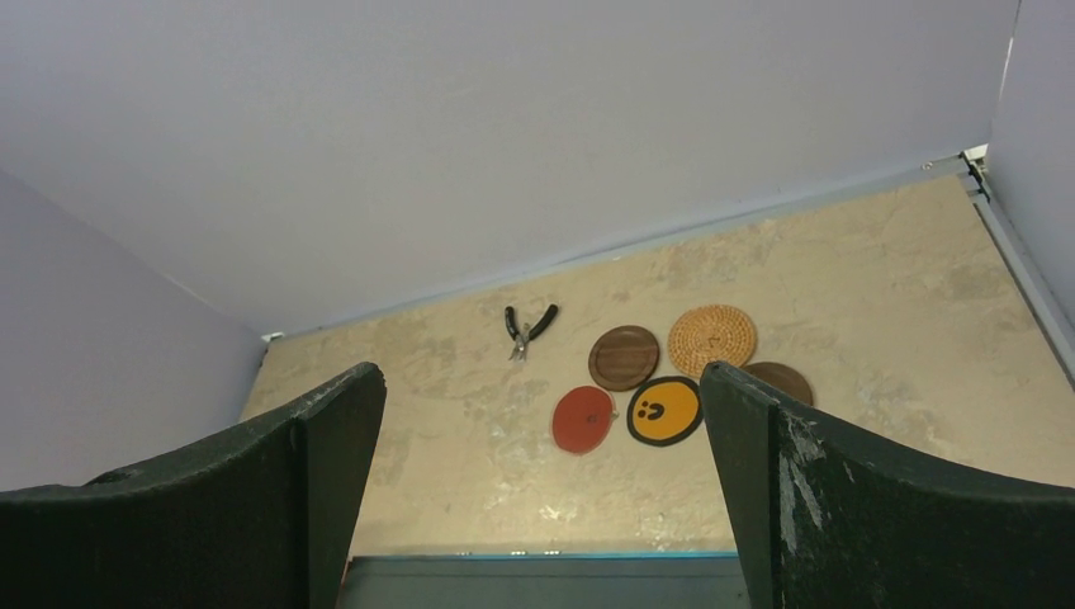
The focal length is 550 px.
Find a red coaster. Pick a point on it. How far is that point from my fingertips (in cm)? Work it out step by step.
Where the fingertips would meet: at (541, 370), depth ≈ 15.0 cm
Red coaster: at (583, 419), depth ≈ 65.5 cm
Forward = object depth - fingertip depth = 65.5 - 15.0 = 50.5 cm
Right of the fingertips ≈ 4.4 cm
Down from the fingertips ≈ 11.0 cm
Straight-line distance = √(forward² + right² + down²) = √(50.5² + 4.4² + 11.0²) = 51.9 cm
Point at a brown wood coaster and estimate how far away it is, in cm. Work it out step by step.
Location: (624, 357)
Opposite edges: (588, 358), (659, 358)
Apparent span = 659 - 588 = 71 px
Physical span ≈ 9.0 cm
Distance from the camera = focal length × physical span / apparent span = 550 × 9.0 / 71 = 69.7 cm
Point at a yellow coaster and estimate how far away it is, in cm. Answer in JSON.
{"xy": [664, 410], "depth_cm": 61.4}
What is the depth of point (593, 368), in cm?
68.4
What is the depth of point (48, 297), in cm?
78.5
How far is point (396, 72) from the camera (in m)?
0.61
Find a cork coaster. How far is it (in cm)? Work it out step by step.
Location: (711, 340)
Opposite edges: (667, 348), (756, 329)
Apparent span = √((756 - 667)² + (348 - 329)²) = 91 px
Physical span ≈ 10.2 cm
Distance from the camera = focal length × physical span / apparent span = 550 × 10.2 / 91 = 61.6 cm
